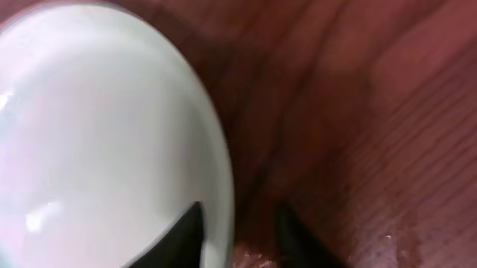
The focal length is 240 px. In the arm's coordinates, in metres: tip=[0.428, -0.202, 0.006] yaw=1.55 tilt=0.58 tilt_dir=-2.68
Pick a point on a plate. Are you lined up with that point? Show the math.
Plate: at (98, 134)
Going straight down, the gripper lands at: (246, 211)
Offset right in the image: about -0.089 m
Offset up in the image: about 0.037 m
Image right, in the arm's axes = (cos(yaw), sin(yaw)) = (cos(1.55), sin(1.55)) = (0.021, 1.000)
Image up, in the arm's axes = (-sin(yaw), cos(yaw)) = (-1.000, 0.021)
Move = offset right * image right + offset up * image up = -0.089 * (0.021, 1.000) + 0.037 * (-1.000, 0.021) = (-0.039, -0.088) m
New position = tip + move = (0.428, -0.202) + (-0.039, -0.088) = (0.389, -0.290) m
Length of the move = sqrt((-0.039)^2 + (-0.088)^2) = 0.096 m
Lined up (within 0.02 m)? 0.096 >= 0.02, so no
